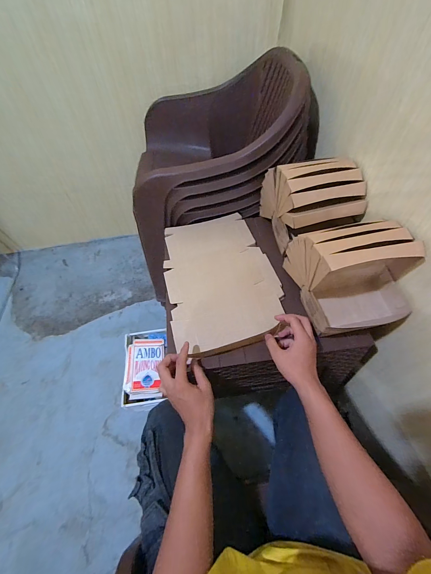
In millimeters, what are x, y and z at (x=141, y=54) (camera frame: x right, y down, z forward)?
(-284, -890, 1001)

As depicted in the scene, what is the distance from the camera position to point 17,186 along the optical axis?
1.400 metres

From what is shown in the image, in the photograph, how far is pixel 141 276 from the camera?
1.470 m

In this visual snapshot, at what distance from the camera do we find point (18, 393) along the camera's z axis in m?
1.096

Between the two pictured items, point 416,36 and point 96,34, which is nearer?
point 416,36

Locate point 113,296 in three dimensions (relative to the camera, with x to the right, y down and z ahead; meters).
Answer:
(-0.544, 0.052, 1.396)

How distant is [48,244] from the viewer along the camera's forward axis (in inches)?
64.42

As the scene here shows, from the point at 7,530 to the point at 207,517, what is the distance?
37.76 inches

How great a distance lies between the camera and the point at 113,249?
62.07 inches

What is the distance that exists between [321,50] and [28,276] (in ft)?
5.467

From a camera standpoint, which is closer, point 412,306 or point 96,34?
point 412,306

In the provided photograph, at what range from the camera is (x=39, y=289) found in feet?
4.702

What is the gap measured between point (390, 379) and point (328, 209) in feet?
1.394

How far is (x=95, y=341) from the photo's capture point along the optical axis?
1.231m

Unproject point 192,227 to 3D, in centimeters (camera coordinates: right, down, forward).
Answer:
(-6.8, -17.9, 78.4)

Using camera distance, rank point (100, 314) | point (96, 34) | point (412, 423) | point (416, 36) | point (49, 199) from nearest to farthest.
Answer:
point (416, 36) < point (412, 423) < point (96, 34) < point (100, 314) < point (49, 199)

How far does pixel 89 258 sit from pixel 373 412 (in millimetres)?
1528

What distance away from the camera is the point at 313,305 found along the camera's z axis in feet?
1.807

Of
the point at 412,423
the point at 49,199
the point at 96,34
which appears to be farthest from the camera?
the point at 49,199

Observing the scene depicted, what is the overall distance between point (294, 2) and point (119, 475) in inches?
66.65

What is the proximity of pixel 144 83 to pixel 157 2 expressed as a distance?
240mm

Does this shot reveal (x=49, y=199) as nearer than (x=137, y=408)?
No

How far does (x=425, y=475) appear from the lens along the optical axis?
0.547 metres
